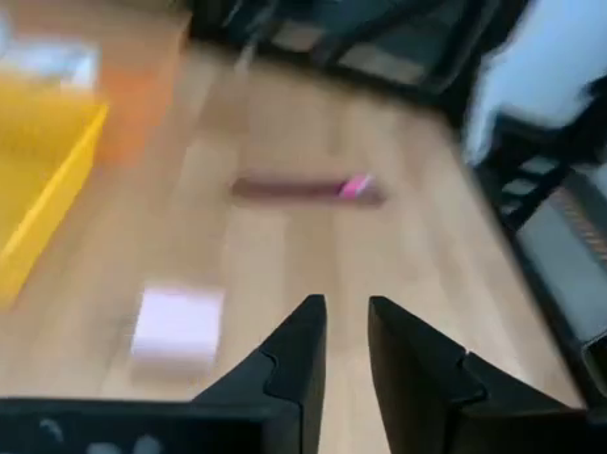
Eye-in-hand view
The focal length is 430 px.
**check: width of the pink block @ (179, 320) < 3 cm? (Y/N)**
N

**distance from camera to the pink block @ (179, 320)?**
About 21.8 cm.

